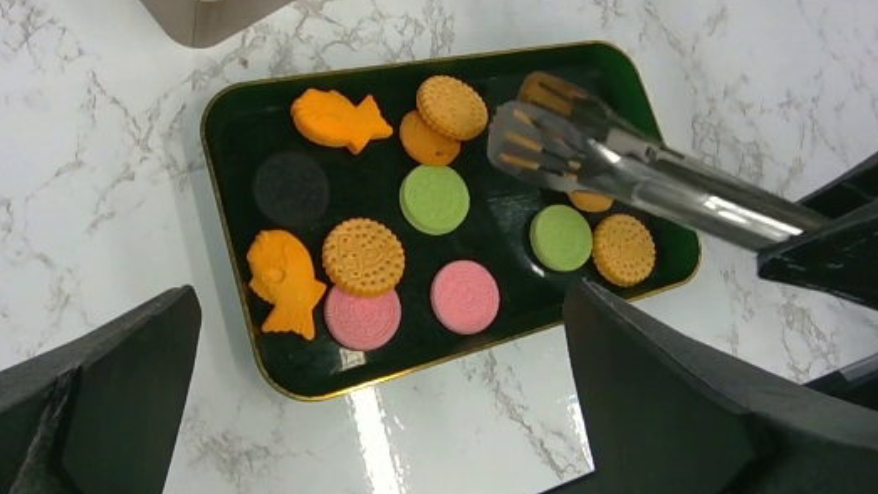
<question>If the black tray at x=247, y=125 gets towed away from the middle of the image, which side goes last, right or left?</question>
<answer>right</answer>
<question>Someone told to hand over the left one of the orange cookie at x=430, y=148 and the round black cookie at x=292, y=190, as seen in this photo, gives the orange cookie at x=430, y=148. Was that wrong?</question>
<answer>yes</answer>
